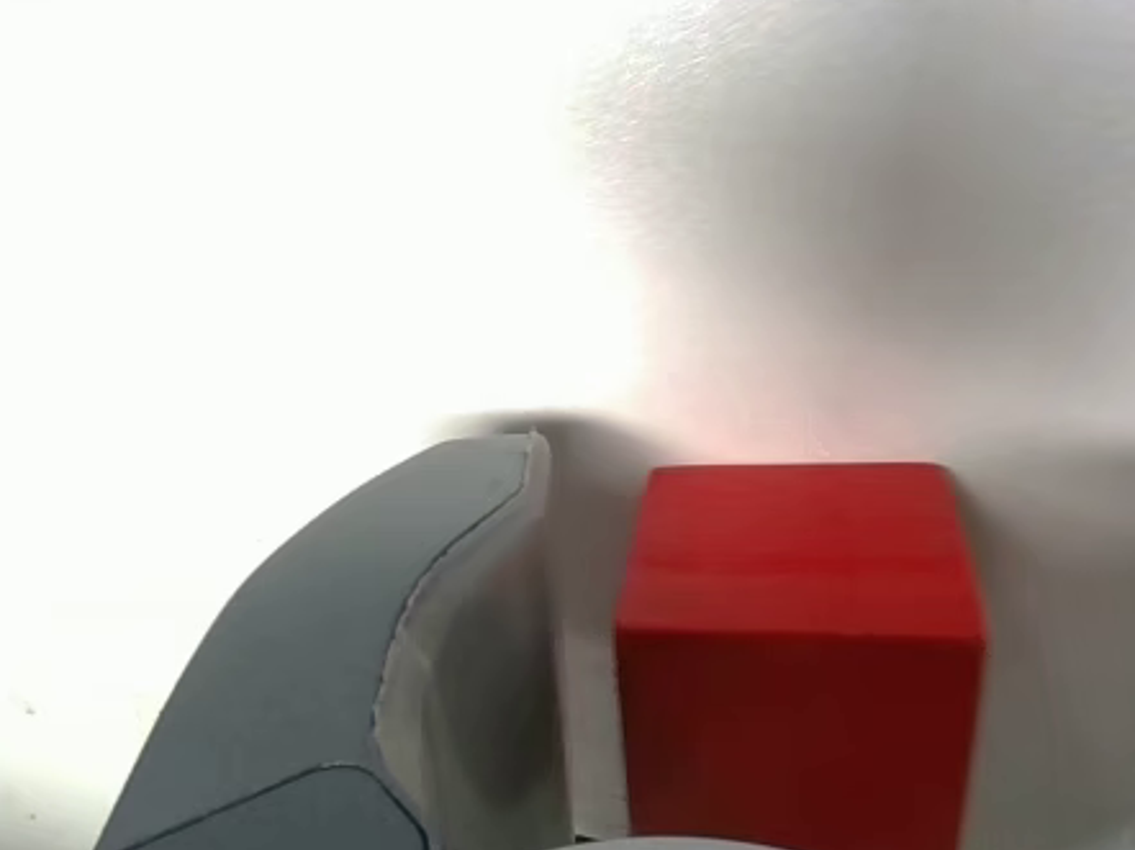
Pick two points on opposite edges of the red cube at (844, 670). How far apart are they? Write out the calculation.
Real span ≈ 3.8 cm
Opposite edges: (620, 670), (982, 670)
Span in the image = 982 − 620 = 362 px
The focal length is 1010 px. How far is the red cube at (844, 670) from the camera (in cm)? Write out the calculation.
Depth = focal length × real span / span in the image = 1010 × 3.8 / 362 = 10.6 cm
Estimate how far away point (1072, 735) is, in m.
0.153
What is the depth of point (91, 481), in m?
0.168
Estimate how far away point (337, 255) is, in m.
0.137
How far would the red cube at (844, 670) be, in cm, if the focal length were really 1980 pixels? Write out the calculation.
Depth = focal length × real span / span in the image = 1980 × 3.8 / 362 = 20.8 cm
